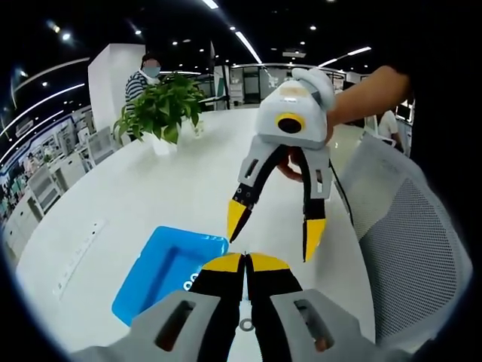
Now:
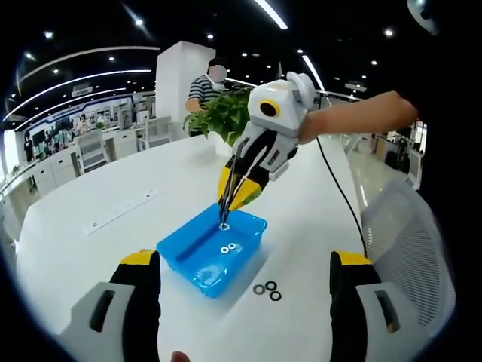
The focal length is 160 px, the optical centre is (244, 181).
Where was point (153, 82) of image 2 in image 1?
[88, 95]
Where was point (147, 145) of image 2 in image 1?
[93, 164]
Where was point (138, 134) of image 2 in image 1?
[84, 155]
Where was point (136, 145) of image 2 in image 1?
[84, 168]
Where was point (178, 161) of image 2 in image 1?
[118, 175]
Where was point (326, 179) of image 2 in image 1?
hidden
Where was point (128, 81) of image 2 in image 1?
[65, 102]
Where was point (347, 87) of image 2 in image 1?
[285, 55]
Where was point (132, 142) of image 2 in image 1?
[78, 165]
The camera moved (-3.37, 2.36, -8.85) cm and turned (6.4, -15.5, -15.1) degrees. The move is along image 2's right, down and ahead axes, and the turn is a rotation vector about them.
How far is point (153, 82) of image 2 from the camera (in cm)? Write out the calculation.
In image 1: (88, 95)
Lens distortion: too large to triangulate
Depth ~ 368.4 cm
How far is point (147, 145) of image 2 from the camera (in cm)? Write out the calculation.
In image 1: (93, 164)
Lens distortion: too large to triangulate
Depth ~ 206.8 cm
